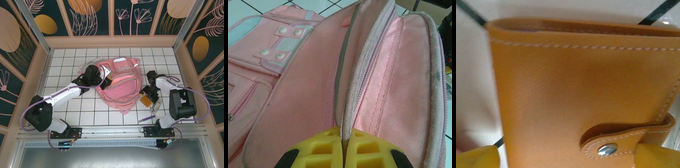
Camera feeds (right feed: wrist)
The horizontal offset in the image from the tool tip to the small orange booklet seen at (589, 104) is 1 cm right.
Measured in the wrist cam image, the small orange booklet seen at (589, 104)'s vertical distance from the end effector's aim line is 3 cm up.
